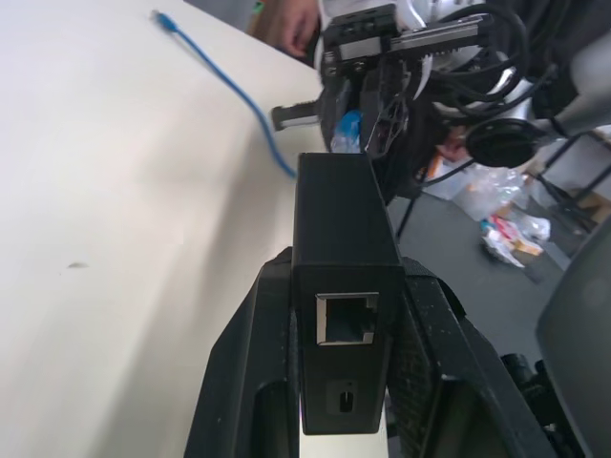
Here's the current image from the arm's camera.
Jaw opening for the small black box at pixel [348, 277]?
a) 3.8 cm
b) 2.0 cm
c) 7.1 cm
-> b
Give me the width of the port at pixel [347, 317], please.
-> 1.1 cm
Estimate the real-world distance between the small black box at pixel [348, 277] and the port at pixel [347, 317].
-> 1.0 cm
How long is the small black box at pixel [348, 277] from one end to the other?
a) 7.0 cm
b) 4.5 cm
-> a
